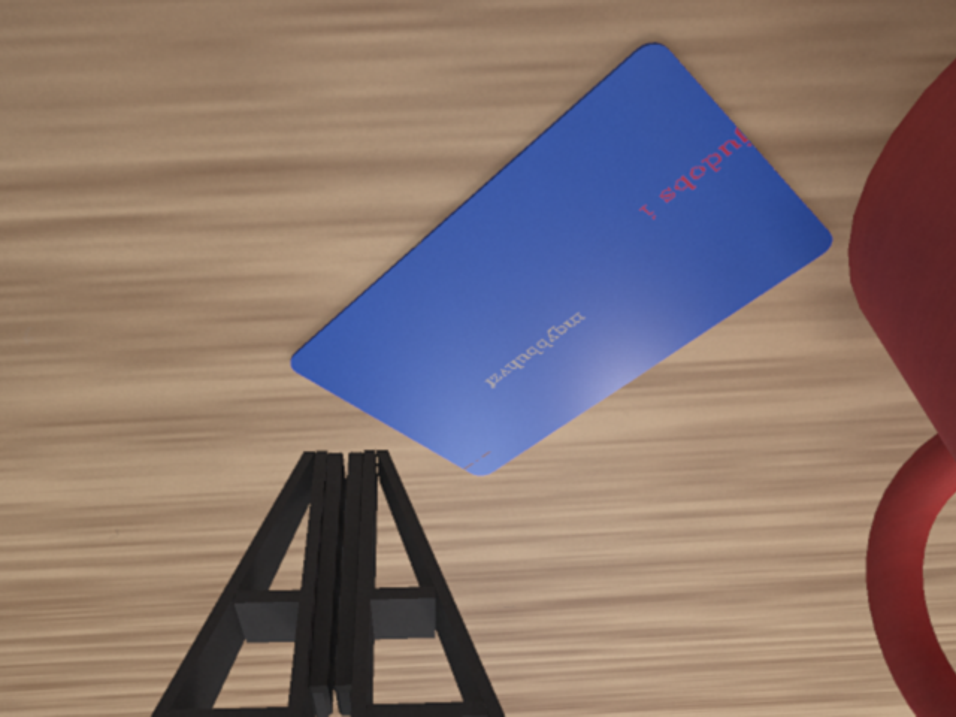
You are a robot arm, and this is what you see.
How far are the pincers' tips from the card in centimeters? Approximately 5.7 cm.
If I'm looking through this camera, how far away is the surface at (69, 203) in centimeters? Its depth is about 13.4 cm.
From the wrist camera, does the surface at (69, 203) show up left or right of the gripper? Left.
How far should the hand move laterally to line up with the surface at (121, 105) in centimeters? Should be 3.2 cm to the left.
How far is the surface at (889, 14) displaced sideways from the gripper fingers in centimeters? Just about 7.7 cm to the right.
